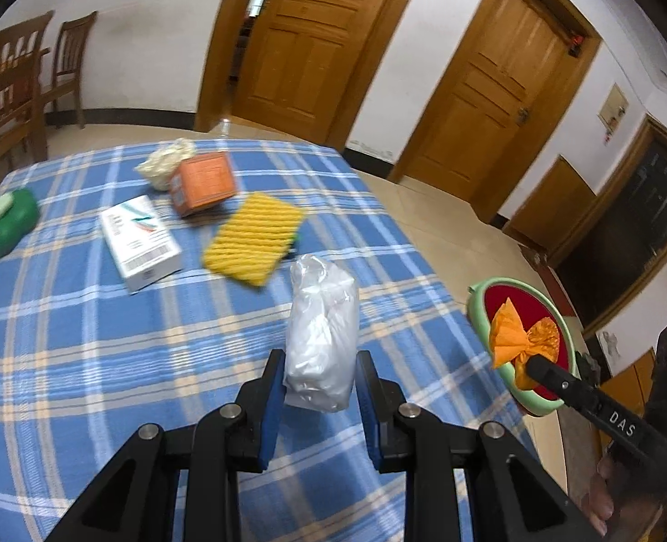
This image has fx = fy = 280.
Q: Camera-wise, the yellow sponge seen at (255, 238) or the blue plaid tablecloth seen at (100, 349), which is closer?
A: the blue plaid tablecloth
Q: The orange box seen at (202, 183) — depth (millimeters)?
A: 211 mm
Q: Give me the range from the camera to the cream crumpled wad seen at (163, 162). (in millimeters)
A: 225 mm
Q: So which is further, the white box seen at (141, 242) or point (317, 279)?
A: the white box seen at (141, 242)
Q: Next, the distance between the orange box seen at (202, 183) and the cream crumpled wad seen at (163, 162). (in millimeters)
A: 66 mm
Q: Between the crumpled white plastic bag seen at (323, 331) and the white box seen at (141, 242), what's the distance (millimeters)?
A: 164 mm
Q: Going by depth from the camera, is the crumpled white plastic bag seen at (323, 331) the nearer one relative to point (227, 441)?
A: no
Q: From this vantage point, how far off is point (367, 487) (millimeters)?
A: 138 mm
